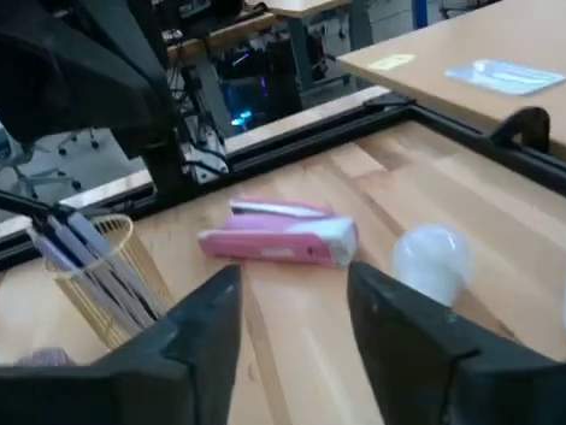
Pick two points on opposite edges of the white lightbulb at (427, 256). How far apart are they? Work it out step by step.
Actual size ~ 5.9 cm
Edges: (399, 241), (468, 279)
Apparent size = sqrt((468 - 399)**2 + (279 - 241)**2) = 79 px
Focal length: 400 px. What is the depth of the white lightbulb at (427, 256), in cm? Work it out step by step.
Distance from the camera = focal length * actual size / apparent size = 400 * 5.9 / 79 = 29.9 cm
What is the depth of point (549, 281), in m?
0.290
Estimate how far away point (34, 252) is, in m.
0.550
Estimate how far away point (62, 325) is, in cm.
41.1
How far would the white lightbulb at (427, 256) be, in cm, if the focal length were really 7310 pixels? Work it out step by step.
Distance from the camera = focal length * actual size / apparent size = 7310 * 5.9 / 79 = 545.9 cm
